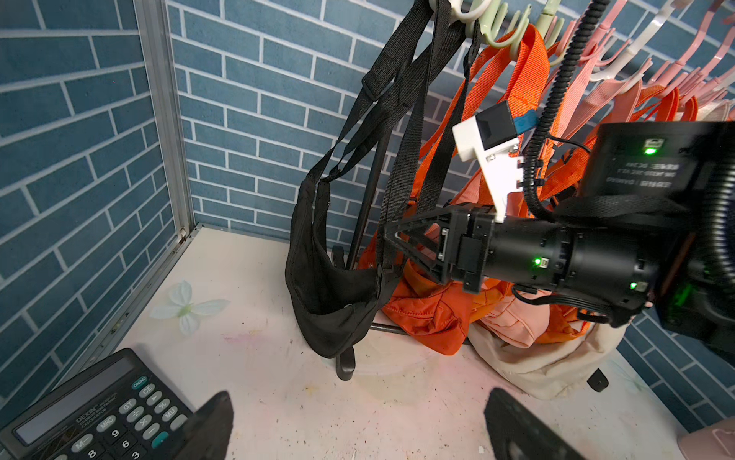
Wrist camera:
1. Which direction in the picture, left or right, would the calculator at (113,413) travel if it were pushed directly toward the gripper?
right
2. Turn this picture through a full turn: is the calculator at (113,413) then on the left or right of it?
left
